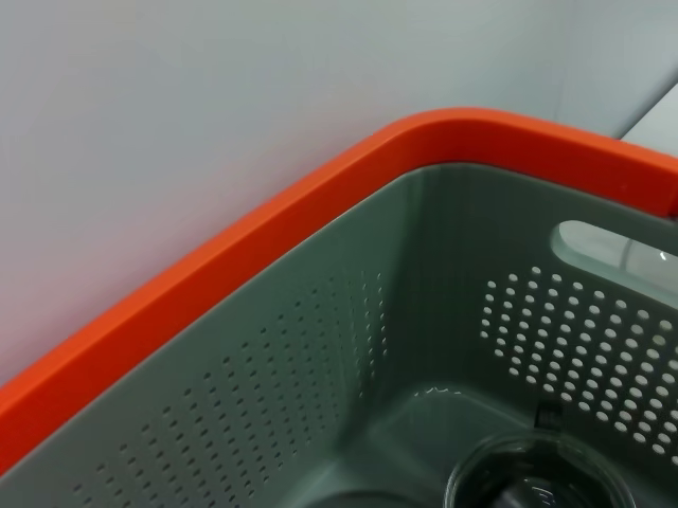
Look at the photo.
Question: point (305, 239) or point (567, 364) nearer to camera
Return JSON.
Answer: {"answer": "point (305, 239)"}

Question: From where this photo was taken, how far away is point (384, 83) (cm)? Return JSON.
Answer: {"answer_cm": 29.4}

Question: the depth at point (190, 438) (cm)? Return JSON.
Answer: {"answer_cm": 26.4}

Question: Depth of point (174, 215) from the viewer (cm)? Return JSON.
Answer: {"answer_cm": 24.0}

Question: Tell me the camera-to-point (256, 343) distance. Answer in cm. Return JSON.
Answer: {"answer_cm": 26.8}

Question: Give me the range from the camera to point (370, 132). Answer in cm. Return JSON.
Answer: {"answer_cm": 30.2}

